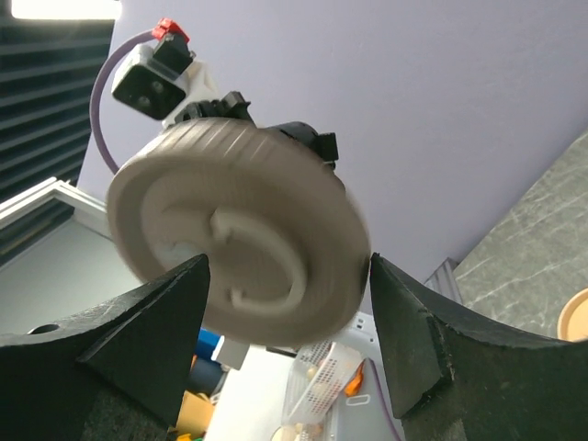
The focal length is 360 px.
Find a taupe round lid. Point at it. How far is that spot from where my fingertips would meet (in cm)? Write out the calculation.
Where the fingertips would meet: at (287, 263), depth ≈ 14.9 cm
Taupe round lid: at (230, 190), depth ≈ 12.4 cm
Forward = object depth - fingertip depth = 12.4 - 14.9 = -2.5 cm
Right of the fingertips ≈ -1.9 cm
Down from the fingertips ≈ -2.8 cm
Straight-line distance = sqrt(forward^2 + right^2 + down^2) = sqrt((-2.5)^2 + (-1.9)^2 + (-2.8)^2) = 4.2 cm
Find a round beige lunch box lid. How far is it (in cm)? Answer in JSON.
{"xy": [572, 323], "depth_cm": 46.4}
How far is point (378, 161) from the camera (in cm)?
74.8
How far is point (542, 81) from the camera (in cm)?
62.6
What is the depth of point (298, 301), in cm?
15.1
